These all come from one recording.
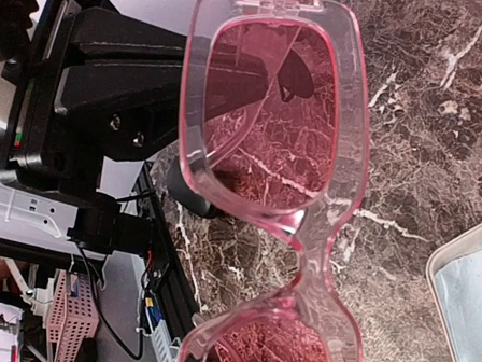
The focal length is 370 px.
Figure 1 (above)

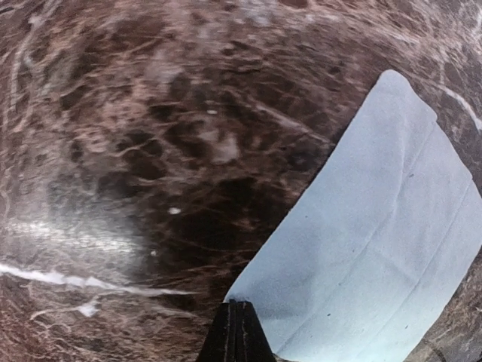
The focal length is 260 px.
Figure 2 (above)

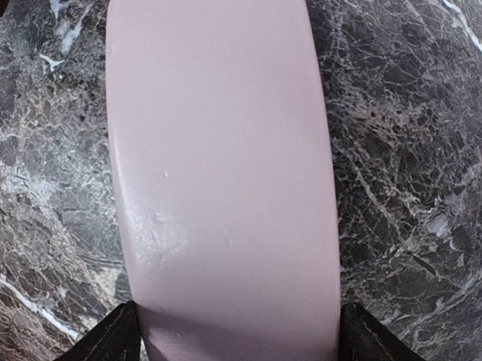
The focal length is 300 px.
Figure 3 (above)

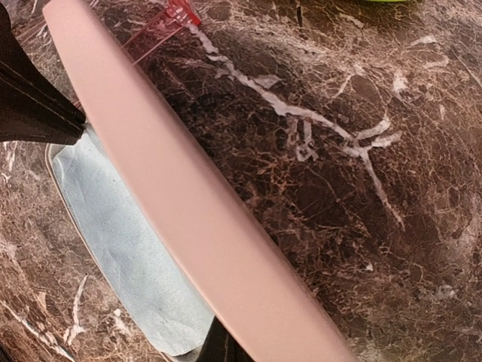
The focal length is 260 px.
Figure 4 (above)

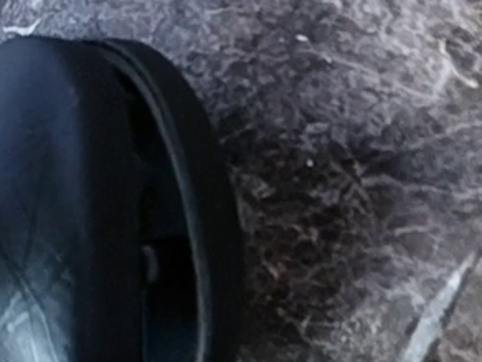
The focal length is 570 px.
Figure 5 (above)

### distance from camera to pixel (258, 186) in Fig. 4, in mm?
126 millimeters.

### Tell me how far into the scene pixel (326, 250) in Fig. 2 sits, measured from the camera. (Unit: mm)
95 millimeters.

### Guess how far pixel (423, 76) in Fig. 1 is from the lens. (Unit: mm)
263 millimeters.

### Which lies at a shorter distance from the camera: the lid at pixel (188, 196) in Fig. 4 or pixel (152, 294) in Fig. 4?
The lid at pixel (188, 196) in Fig. 4.

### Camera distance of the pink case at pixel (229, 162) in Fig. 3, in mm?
84 millimeters.

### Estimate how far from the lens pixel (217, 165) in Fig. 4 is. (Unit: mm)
130 millimeters.

